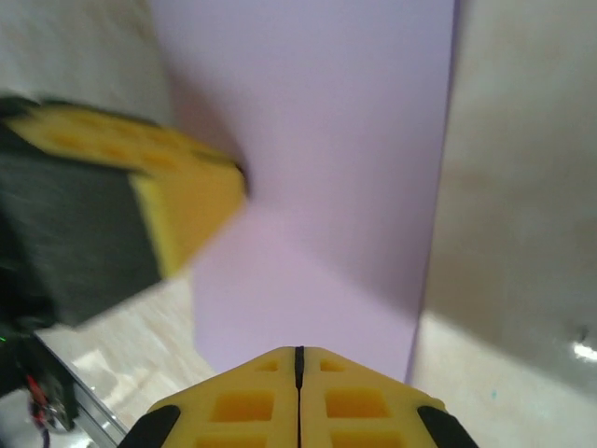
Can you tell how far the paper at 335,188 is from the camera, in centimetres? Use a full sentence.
In this image, the depth of the paper at 335,188 is roughly 11.1 centimetres.
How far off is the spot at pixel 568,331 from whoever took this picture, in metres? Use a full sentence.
The spot at pixel 568,331 sits 0.084 metres from the camera.
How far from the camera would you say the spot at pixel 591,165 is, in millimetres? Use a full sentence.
Along the camera's viewing axis, the spot at pixel 591,165 is 74 millimetres out.
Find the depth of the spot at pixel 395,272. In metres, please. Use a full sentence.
The range from the camera to the spot at pixel 395,272 is 0.107 metres.
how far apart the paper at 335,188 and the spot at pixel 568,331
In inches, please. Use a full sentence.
The spot at pixel 568,331 lies at a distance from the paper at 335,188 of about 2.7 inches.
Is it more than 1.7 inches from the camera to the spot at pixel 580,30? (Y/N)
Y
